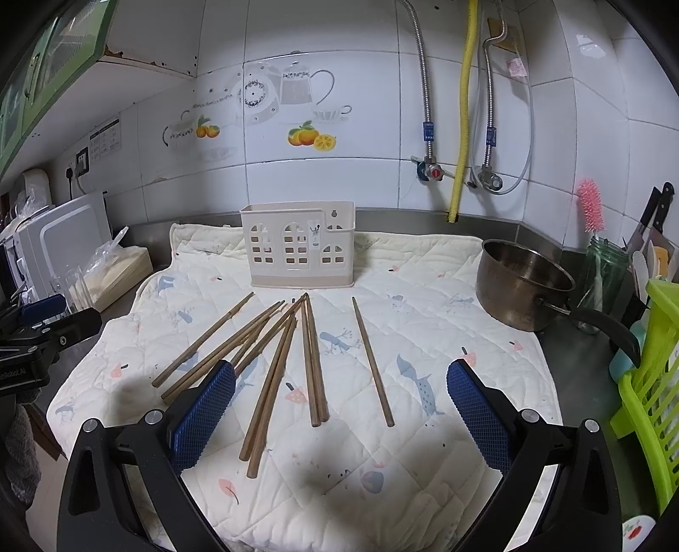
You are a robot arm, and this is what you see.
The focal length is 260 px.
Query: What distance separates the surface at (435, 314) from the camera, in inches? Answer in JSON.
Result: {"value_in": 15.3}
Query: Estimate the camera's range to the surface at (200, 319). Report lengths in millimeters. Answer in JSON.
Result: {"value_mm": 378}
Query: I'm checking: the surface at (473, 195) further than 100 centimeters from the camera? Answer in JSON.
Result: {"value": false}
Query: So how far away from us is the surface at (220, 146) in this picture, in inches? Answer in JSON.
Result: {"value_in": 18.9}
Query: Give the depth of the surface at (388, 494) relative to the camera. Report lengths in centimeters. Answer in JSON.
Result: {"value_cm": 16.2}
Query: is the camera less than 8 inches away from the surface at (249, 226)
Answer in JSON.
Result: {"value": false}
